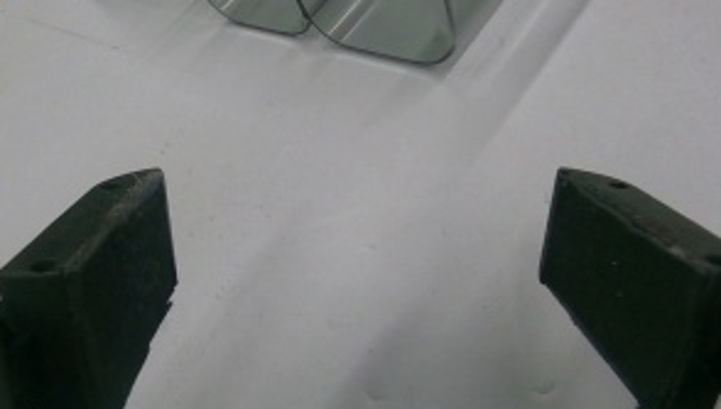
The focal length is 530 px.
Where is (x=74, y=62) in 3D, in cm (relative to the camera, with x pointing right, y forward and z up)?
(-13.9, 25.6, 6.9)

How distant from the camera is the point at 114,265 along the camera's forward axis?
8.1 cm

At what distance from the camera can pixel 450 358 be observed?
0.397 ft

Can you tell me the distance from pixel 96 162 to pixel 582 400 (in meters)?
0.186

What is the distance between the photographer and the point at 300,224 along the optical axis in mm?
156

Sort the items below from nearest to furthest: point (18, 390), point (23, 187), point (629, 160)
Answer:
point (18, 390)
point (629, 160)
point (23, 187)

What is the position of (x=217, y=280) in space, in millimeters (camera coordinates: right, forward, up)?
(-42, 154, -23)

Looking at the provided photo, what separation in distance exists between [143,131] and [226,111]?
3.8 centimetres

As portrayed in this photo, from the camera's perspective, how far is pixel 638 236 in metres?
0.082

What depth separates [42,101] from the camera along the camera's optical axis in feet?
0.802

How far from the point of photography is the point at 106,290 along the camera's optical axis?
0.077m

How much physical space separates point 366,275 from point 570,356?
2.06 inches

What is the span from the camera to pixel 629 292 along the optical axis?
8.5 cm

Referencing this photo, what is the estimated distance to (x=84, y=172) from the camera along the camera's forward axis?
204mm

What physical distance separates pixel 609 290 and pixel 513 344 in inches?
1.37

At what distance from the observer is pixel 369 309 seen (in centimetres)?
13.4

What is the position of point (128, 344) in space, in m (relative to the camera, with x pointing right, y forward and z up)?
(-0.038, 0.084, -0.023)

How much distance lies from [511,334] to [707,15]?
0.107 metres

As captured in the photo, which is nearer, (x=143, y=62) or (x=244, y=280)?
(x=244, y=280)

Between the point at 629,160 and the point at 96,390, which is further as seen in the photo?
the point at 629,160

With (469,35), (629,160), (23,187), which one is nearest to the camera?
(629,160)

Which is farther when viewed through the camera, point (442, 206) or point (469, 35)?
point (469, 35)
